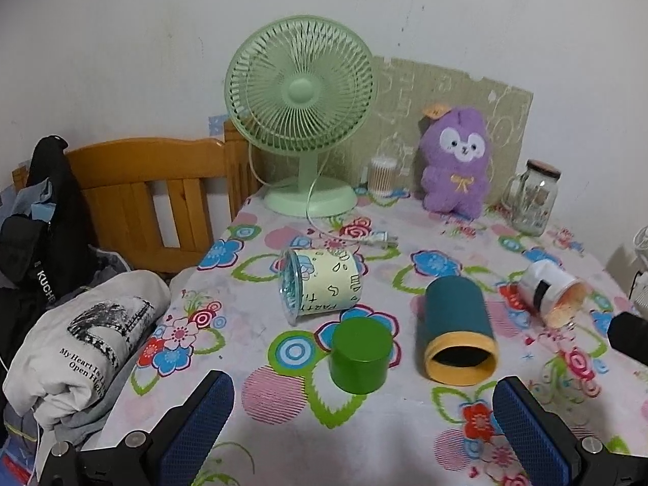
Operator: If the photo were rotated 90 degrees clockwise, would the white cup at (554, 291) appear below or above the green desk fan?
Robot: below
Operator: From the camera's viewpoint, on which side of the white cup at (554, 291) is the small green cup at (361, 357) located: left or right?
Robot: left
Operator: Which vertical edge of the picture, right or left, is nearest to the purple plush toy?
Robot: right
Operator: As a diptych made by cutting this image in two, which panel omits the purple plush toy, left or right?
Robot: left
